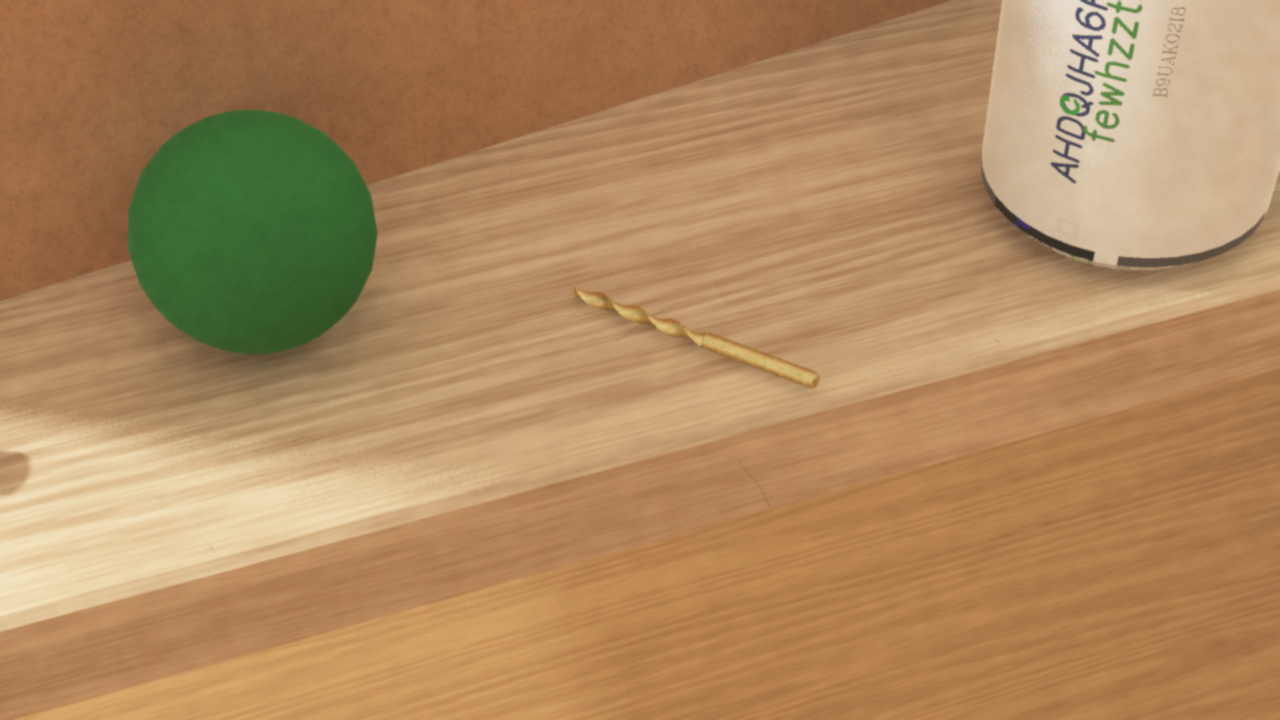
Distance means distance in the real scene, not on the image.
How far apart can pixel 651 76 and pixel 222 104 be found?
10.8 centimetres

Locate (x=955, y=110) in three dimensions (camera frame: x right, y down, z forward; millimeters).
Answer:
(78, -62, 421)

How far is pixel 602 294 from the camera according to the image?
0.371m

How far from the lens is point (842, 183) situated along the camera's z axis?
1.318ft

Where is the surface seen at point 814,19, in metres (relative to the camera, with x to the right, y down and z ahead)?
(0.045, -0.088, 0.439)

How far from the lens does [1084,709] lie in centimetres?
135.0

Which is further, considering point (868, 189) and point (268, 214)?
point (868, 189)

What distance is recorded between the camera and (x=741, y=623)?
1421 mm

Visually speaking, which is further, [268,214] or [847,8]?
[847,8]

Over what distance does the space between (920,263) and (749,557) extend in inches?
43.65

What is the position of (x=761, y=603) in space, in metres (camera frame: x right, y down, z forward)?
(0.102, 0.205, 1.436)

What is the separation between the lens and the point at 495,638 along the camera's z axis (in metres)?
1.418

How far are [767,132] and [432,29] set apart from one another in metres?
0.086

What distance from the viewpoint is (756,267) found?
0.381 metres

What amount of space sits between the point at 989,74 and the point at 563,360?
0.146 metres

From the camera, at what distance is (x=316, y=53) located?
378mm

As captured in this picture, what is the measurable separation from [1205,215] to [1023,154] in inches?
1.57

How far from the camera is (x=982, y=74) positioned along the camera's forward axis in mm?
432

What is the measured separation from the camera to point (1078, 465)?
153.7 centimetres

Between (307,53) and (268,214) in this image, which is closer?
(268,214)

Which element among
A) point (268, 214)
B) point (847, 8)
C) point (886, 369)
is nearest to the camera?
point (268, 214)

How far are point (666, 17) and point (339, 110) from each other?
84 millimetres

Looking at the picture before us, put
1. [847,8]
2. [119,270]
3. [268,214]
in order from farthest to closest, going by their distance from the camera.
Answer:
[847,8] > [119,270] > [268,214]
